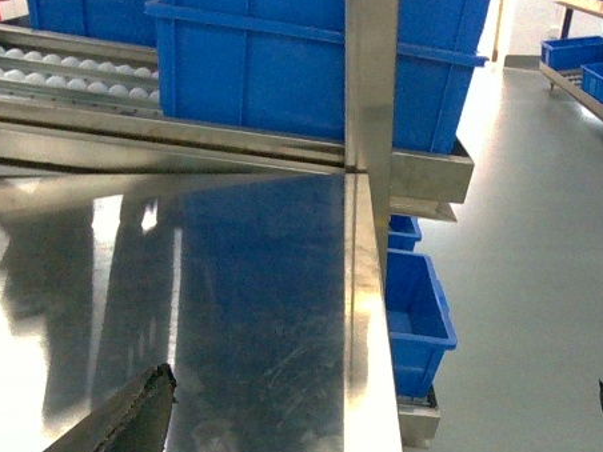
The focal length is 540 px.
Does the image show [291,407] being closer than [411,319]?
Yes

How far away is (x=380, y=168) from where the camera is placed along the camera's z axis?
74.9cm

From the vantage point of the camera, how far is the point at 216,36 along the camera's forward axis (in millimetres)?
782

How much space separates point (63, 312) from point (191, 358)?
0.140 metres

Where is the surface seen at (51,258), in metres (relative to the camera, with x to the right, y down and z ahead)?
(-0.260, 0.034, 0.570)

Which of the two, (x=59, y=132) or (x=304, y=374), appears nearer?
(x=304, y=374)

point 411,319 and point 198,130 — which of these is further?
point 411,319

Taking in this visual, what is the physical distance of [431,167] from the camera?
31.69 inches

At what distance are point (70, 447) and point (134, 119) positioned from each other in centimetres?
77.2

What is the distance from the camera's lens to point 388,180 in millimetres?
757

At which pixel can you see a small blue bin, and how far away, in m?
[414,315], 1.310 m

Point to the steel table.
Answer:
(248, 302)

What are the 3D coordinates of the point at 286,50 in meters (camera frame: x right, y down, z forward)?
(-0.021, -0.251, 0.777)

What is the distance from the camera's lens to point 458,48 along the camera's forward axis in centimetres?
75.6

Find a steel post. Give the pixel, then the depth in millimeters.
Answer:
(371,50), 678 millimeters

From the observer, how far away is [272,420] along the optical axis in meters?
0.358

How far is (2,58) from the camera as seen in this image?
42.92 inches

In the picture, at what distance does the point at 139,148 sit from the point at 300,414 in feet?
1.749

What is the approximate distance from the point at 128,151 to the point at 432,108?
44.8 cm

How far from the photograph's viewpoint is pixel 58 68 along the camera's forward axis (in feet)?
3.581
